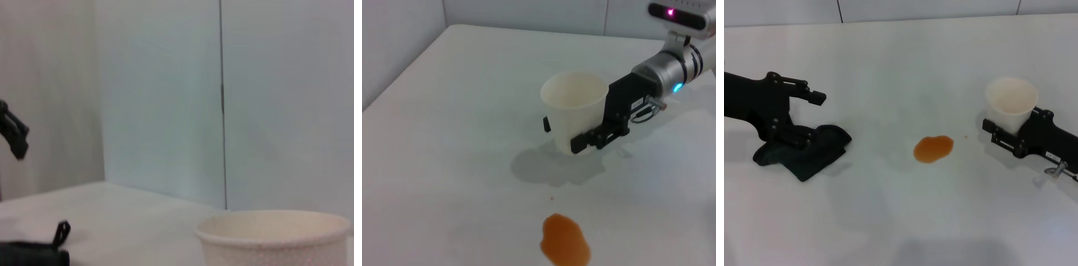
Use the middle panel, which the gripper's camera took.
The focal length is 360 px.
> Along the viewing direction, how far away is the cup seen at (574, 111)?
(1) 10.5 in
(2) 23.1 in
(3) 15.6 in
(3)
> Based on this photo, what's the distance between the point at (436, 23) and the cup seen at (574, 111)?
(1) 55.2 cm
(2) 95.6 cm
(1)
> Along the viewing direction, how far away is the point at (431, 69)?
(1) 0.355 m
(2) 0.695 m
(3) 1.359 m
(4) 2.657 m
(2)
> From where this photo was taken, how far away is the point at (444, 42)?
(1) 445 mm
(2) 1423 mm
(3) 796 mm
(3)
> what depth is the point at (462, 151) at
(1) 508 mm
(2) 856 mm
(1)
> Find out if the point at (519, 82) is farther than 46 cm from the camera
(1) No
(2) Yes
(2)
